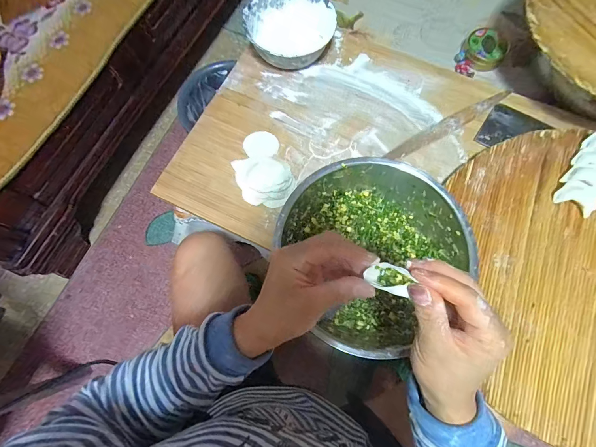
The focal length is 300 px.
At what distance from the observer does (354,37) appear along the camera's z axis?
60.0cm

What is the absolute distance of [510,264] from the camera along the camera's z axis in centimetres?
44.9

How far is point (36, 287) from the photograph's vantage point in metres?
0.93

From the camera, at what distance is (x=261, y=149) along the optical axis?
1.697 ft

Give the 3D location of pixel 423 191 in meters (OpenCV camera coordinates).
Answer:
(0.173, -0.044, 0.419)

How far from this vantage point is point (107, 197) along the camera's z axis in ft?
3.39

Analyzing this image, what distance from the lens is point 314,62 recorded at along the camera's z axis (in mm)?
574

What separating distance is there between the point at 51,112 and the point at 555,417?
111.0cm

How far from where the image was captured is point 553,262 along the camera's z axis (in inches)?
17.52

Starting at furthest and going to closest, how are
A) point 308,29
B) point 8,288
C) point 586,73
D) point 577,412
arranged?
point 8,288, point 308,29, point 586,73, point 577,412

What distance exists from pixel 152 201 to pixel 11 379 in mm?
639

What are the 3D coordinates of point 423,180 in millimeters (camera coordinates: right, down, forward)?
(168, -58, 407)

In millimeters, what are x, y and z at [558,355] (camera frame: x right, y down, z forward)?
(356, 181, 415)

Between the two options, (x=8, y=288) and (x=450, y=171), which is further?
(x=8, y=288)

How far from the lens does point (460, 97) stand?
54.1 cm

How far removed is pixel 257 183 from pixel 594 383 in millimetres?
540

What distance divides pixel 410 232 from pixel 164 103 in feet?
3.33

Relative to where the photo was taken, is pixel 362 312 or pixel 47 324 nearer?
pixel 362 312

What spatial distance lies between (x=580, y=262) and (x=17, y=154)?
1095mm

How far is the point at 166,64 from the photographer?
1.00 meters

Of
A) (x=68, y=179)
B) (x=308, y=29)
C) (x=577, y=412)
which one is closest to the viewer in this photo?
(x=577, y=412)

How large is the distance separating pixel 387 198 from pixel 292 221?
0.15 metres

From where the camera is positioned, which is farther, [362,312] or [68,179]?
[68,179]
